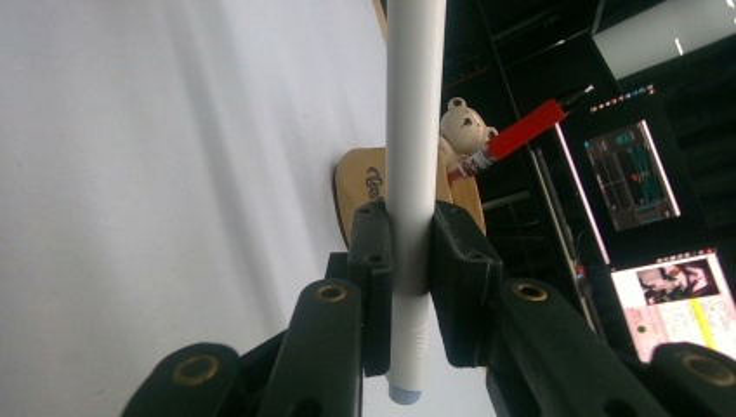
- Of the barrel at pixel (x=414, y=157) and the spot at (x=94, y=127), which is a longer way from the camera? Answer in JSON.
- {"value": "spot at (x=94, y=127)"}
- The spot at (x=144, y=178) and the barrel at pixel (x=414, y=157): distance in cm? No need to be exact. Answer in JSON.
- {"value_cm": 11}
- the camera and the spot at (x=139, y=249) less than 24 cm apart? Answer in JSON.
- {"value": true}
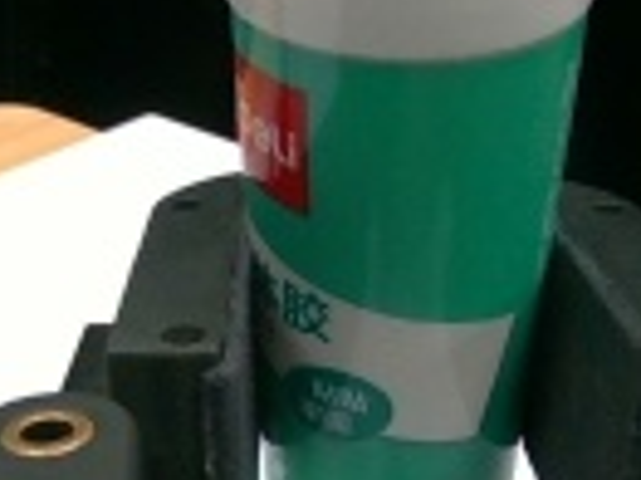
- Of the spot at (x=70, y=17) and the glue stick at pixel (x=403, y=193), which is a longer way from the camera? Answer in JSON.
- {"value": "spot at (x=70, y=17)"}
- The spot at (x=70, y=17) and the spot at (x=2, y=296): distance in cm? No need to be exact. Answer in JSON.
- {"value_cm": 105}
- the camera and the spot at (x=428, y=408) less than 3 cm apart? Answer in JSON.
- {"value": false}
